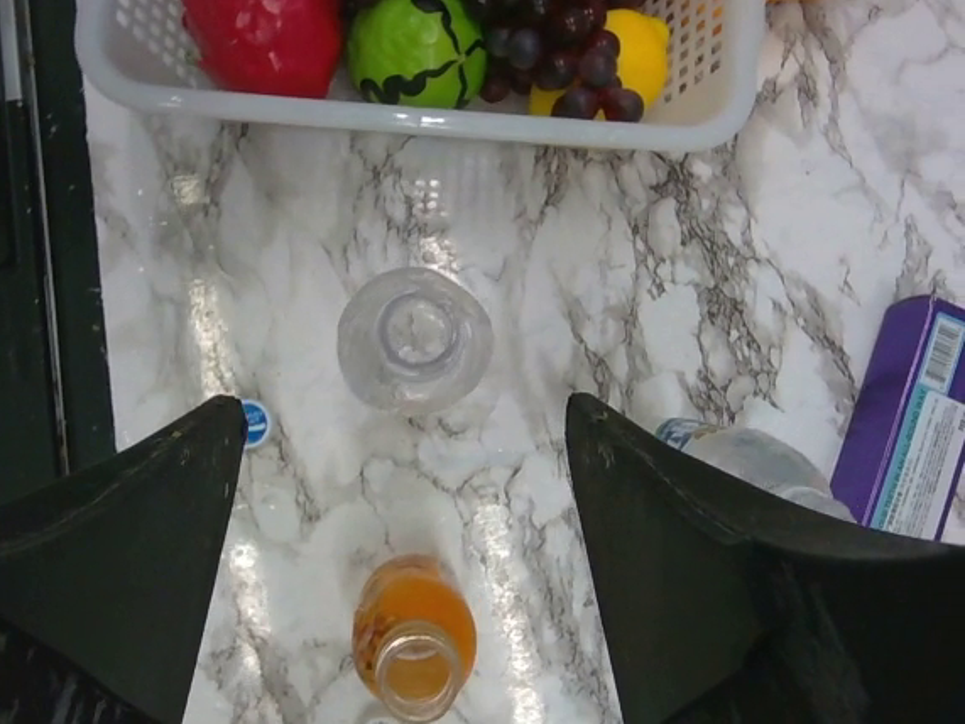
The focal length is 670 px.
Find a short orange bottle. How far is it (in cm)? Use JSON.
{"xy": [414, 631], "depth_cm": 30.3}
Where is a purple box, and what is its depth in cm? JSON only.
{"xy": [899, 466], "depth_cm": 38.7}
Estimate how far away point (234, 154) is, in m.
0.432
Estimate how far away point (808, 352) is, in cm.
43.4
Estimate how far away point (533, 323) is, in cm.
42.7
